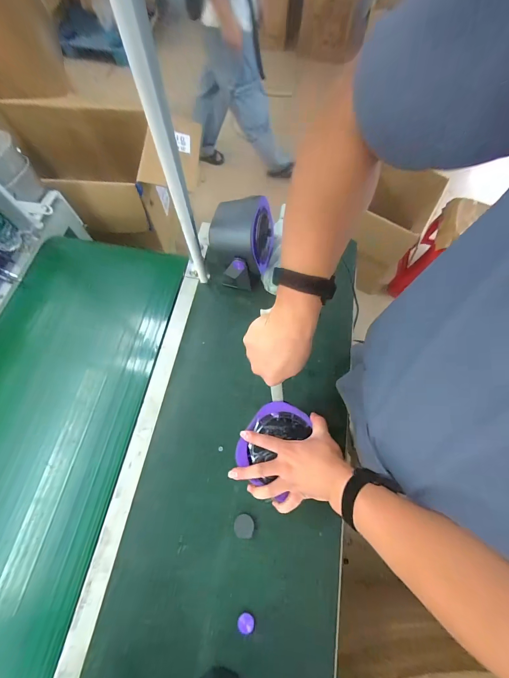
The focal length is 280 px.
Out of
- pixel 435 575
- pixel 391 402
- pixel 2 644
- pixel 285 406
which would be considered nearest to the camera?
pixel 435 575

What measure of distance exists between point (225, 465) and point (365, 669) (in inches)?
24.62

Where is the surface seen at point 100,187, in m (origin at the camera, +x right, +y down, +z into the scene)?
(-0.466, -0.461, 0.834)

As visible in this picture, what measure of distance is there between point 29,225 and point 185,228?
478mm

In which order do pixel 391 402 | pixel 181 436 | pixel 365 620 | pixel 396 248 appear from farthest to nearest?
1. pixel 396 248
2. pixel 365 620
3. pixel 181 436
4. pixel 391 402

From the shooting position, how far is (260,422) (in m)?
0.49

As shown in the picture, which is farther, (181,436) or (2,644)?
(2,644)

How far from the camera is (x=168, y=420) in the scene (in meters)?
0.58

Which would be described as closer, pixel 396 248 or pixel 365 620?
pixel 365 620

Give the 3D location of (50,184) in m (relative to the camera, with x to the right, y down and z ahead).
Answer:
(-0.586, -0.444, 0.791)

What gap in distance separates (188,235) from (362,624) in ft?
3.53

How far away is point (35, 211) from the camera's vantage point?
730 millimetres

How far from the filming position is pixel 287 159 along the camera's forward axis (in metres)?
2.00

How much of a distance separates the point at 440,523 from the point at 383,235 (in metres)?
1.12

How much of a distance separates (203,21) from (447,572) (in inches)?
72.76

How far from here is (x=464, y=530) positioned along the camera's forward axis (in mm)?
267

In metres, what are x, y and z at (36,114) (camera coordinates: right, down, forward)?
(-0.764, -0.790, 0.963)

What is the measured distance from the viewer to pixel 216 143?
1.94 m

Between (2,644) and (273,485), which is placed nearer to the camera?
(273,485)

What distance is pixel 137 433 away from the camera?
0.58 meters

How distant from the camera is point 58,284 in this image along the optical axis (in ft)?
2.46

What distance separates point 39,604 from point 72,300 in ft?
2.51

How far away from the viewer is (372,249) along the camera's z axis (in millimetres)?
1193
